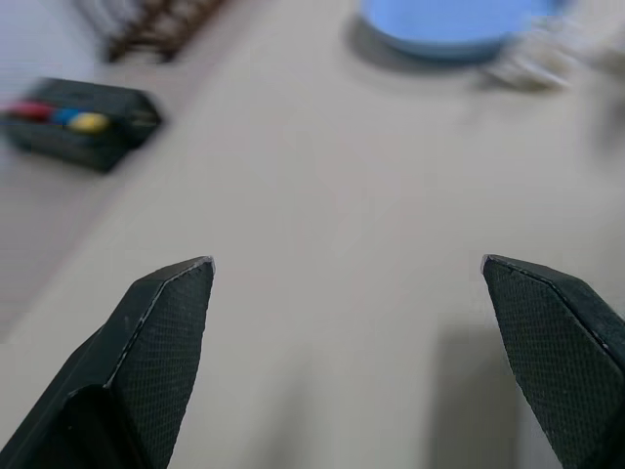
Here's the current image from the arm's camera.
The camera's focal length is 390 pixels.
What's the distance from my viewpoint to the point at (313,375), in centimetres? around 18.8 cm
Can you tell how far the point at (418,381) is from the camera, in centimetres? around 17.9 cm
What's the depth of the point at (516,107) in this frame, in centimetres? around 26.8 cm
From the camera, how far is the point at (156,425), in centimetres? around 6.5 cm
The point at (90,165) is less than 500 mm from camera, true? yes
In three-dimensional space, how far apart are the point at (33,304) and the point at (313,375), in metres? around 0.224 m
